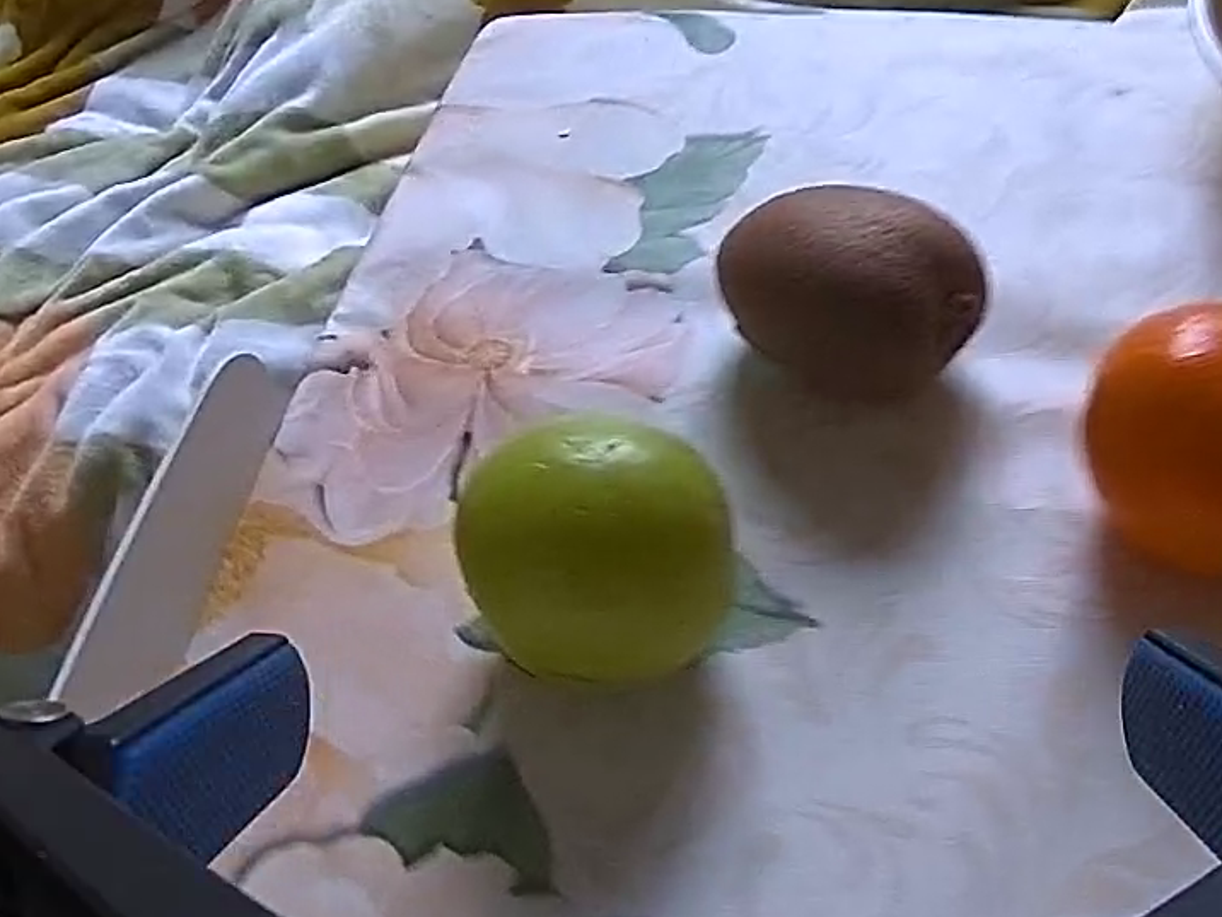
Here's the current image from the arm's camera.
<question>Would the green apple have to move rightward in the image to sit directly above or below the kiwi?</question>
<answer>Yes.</answer>
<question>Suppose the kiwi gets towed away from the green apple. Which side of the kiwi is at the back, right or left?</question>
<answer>Left.</answer>
